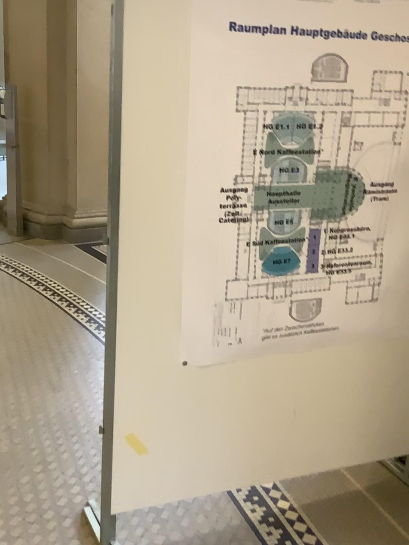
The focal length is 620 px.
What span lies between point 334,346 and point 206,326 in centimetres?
51

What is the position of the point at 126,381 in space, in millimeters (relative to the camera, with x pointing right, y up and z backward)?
(-235, -331, -1888)

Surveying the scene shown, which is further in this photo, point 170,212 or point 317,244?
point 317,244

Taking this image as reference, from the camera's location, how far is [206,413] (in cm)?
204

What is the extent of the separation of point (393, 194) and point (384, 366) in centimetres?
64

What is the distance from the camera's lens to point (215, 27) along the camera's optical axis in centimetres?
166

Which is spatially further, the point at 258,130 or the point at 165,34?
the point at 258,130

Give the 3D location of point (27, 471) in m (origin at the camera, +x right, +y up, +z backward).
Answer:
(-0.68, -0.77, -2.39)

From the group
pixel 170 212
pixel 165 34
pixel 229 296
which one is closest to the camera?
pixel 165 34

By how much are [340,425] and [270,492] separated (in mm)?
377

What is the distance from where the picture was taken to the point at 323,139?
1.88m

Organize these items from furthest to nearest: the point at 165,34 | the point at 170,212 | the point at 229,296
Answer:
the point at 229,296 > the point at 170,212 > the point at 165,34

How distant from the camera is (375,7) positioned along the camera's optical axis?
1.82 meters

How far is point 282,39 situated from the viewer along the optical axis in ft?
5.71

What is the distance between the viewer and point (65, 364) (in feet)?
10.9

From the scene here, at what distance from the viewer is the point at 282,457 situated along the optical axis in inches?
87.8

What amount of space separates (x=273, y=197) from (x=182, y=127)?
0.36 m

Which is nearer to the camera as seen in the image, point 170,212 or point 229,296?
point 170,212

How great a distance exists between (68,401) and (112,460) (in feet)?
3.41

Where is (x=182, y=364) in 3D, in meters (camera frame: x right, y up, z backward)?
(-0.07, -0.29, -1.94)

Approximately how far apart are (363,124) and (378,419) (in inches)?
43.6

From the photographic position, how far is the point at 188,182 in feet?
5.79

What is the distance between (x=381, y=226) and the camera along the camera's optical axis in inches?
81.6
